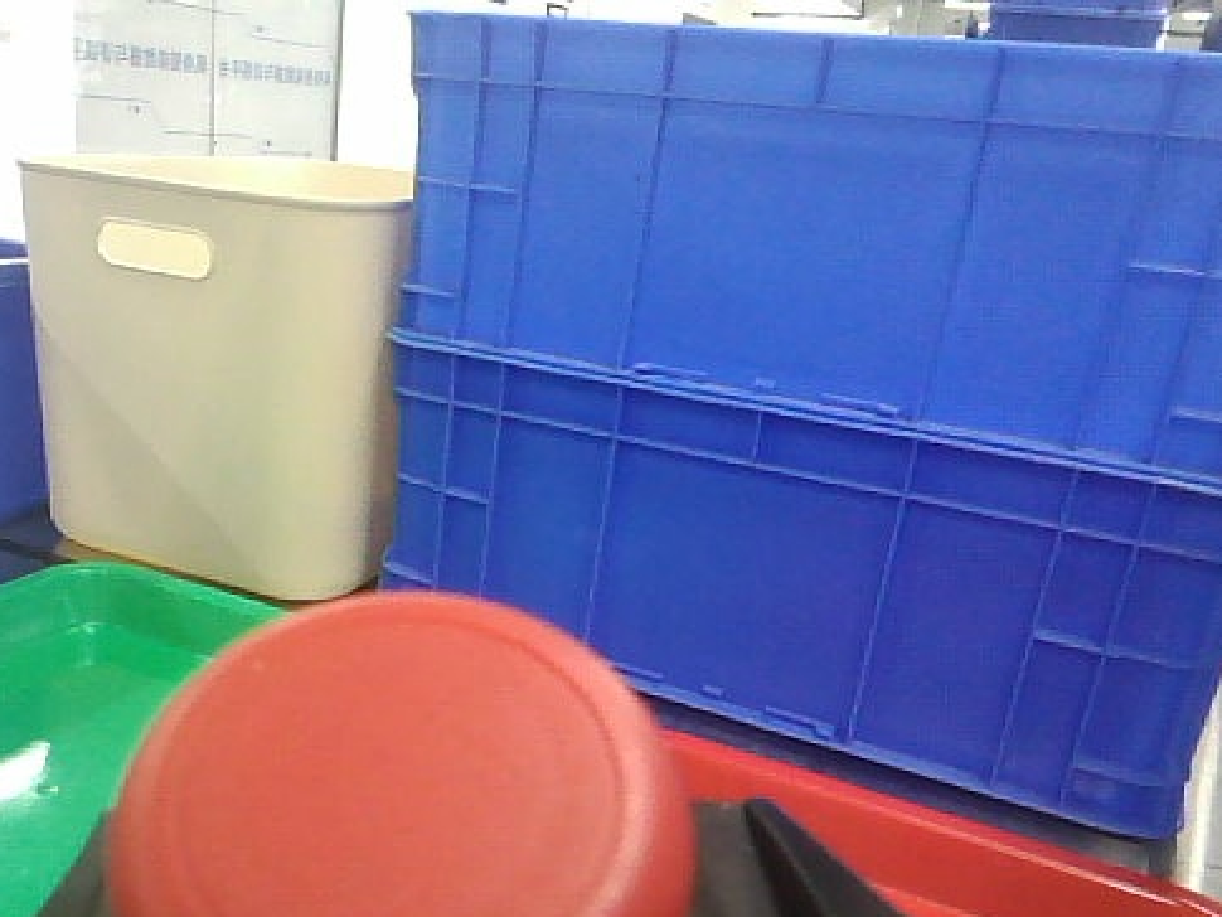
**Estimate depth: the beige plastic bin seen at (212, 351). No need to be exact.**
About 69 cm.

